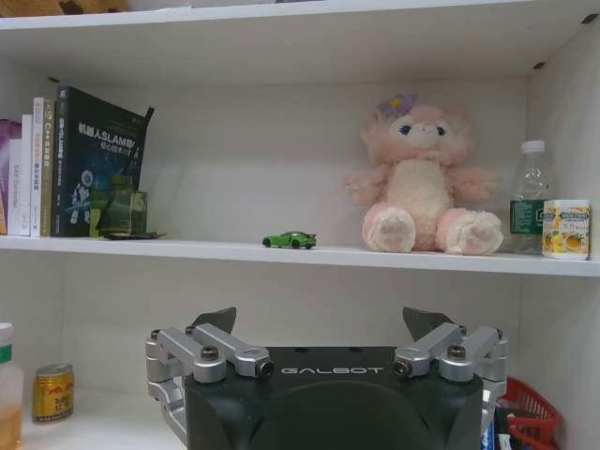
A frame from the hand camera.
Based on this photo, what's the distance between the tiny green toy car at [289, 240] and the gold can at [52, 392]? Answer: 0.539 meters.
Give me the depth of the tiny green toy car at [289, 240]. Answer: 0.519 meters.
real length of the gold can at [52, 392]? Answer: 0.096 meters.
